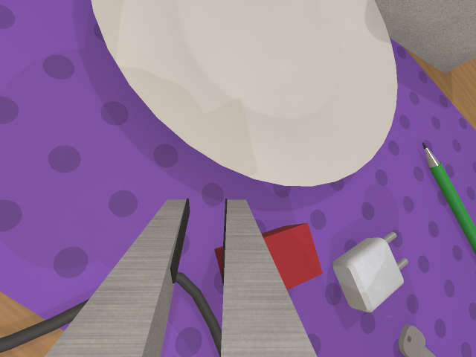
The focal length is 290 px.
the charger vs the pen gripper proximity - the charger
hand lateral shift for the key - right 12.7 centimetres
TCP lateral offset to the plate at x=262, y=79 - right 2.8 centimetres
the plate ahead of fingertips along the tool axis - 9.9 centimetres
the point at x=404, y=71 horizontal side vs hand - right
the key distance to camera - 19.1 centimetres
